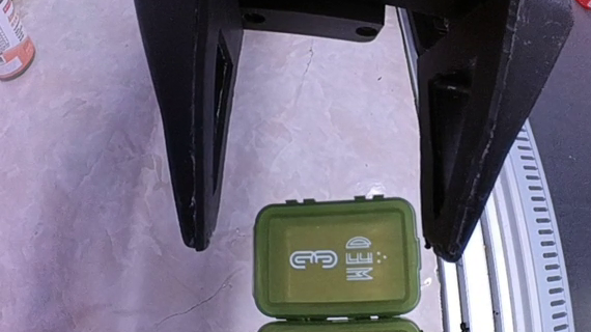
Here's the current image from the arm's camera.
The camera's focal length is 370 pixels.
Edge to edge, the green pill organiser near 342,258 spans 27 mm.
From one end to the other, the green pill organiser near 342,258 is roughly 39 mm.
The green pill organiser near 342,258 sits 84 mm from the camera.
